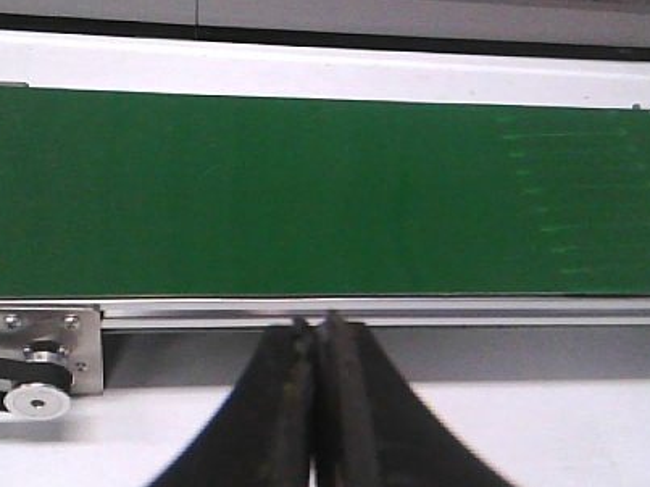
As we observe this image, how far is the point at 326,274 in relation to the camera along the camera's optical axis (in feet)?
1.224

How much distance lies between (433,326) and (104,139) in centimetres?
19.7

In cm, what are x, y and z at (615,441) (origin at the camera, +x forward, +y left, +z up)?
(41.4, -14.7, -10.0)

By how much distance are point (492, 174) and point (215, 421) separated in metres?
0.368

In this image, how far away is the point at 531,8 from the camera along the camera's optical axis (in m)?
0.621

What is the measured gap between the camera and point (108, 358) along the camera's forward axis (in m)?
0.407

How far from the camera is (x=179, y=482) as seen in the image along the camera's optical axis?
7.6cm

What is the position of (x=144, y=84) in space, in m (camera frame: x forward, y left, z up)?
(0.564, 0.130, 0.115)

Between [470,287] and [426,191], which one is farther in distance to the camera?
[426,191]

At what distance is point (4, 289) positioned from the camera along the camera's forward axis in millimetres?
344

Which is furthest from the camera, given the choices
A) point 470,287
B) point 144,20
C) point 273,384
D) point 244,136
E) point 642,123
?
point 144,20

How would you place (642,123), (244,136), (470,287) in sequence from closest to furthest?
(470,287) → (244,136) → (642,123)

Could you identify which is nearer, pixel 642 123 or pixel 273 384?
pixel 273 384

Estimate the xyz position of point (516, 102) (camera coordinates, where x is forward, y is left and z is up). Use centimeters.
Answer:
(60.5, -14.7, 10.8)

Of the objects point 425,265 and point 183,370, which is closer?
point 425,265

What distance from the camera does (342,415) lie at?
9.2 cm

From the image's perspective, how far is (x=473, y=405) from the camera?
1.374ft

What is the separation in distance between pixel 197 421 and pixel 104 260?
0.093m

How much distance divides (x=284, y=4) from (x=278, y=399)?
54.5 cm

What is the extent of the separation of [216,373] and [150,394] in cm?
3.5

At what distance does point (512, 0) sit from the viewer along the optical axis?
1.993 ft

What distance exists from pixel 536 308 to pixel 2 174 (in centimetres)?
26.9

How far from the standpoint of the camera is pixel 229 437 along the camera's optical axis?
3.35 inches
